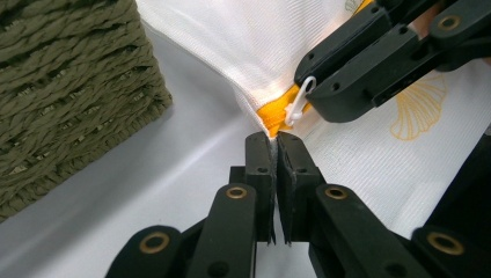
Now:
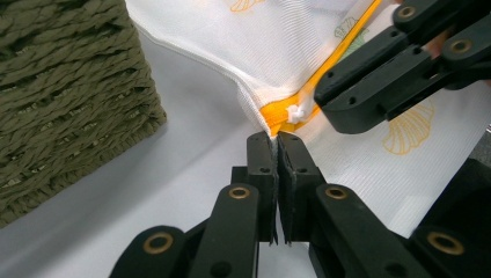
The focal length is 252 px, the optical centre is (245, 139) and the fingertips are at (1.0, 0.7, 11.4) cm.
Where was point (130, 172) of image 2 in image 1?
[137, 156]
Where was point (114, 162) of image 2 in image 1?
[120, 147]
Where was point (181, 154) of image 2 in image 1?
[189, 137]
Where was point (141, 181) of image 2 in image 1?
[150, 165]
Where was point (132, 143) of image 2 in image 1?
[138, 127]
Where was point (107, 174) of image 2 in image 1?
[114, 158]
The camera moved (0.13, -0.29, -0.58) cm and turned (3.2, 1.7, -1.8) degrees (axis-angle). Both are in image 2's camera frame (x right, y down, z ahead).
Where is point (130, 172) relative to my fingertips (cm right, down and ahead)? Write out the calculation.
Match in image 1: (137, 156)
Lens distortion: small
Corrected for the turn = (137, 156) rotated by (-3.2, -1.7, 1.8) degrees = (127, 167)
Shift in y = 167 − 172 = -5 px, too small to triangulate
Estimated depth ≈ 12.1 cm
Right of the camera = (x − centre x) × depth / focal length = (130 − 245) × 12.1 / 252 = -5.5 cm
Down from the camera = (y − centre y) × depth / focal length = (172 − 139) × 12.1 / 252 = 1.6 cm
From the fingertips = (right, down, depth) − fingertips = (-5.5, 1.6, 12.1) − (1.0, 0.7, 11.4) = (-6.5, 0.9, 0.7) cm
Is that point where the fingertips would close? no
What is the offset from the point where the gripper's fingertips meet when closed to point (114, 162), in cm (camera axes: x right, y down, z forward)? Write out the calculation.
Match in image 1: (120, 147)
Lens distortion: small
Corrected for the turn = (120, 147) rotated by (-3.2, -1.7, 1.8) degrees = (110, 157)
Shift in y = 157 − 162 = -5 px, too small to triangulate
Estimated depth ≈ 12.2 cm
Right of the camera = (x − centre x) × depth / focal length = (114 − 245) × 12.2 / 252 = -6.3 cm
Down from the camera = (y − centre y) × depth / focal length = (162 − 139) × 12.2 / 252 = 1.1 cm
From the fingertips = (right, down, depth) − fingertips = (-6.3, 1.1, 12.2) − (1.0, 0.7, 11.4) = (-7.3, 0.4, 0.8) cm
Is that point where the fingertips would close? no
